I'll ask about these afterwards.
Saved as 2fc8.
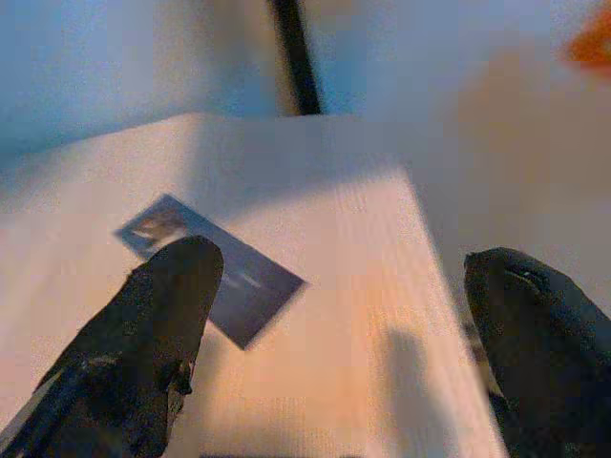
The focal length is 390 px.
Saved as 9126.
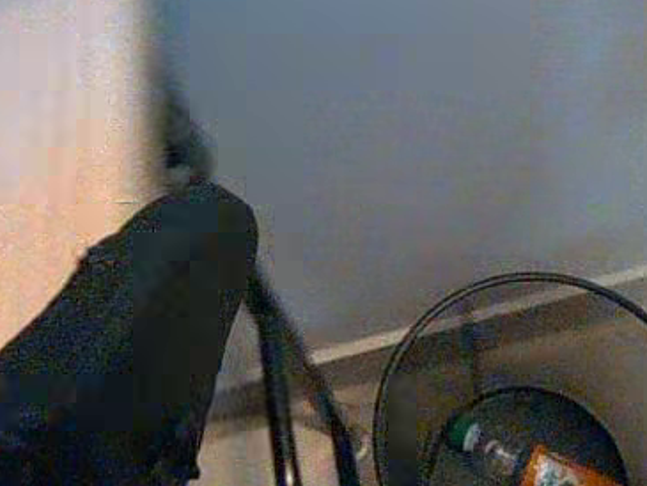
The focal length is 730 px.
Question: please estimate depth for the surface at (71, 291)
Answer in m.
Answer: 0.076 m

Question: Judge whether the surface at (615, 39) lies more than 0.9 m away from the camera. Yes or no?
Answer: no

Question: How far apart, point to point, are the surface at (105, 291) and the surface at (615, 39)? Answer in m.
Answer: 0.429 m

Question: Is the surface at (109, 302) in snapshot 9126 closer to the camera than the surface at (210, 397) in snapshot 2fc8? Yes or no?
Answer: yes

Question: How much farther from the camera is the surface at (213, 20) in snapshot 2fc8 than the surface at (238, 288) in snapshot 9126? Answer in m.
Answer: 0.167 m

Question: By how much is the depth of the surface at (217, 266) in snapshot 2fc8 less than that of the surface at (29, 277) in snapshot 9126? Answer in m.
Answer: 0.024 m

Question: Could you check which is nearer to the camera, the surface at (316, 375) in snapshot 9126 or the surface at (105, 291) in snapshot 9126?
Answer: the surface at (105, 291) in snapshot 9126

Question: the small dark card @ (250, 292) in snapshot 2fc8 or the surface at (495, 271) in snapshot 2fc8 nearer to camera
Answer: the surface at (495, 271) in snapshot 2fc8

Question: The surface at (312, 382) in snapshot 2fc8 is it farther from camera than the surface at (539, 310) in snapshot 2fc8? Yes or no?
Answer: yes

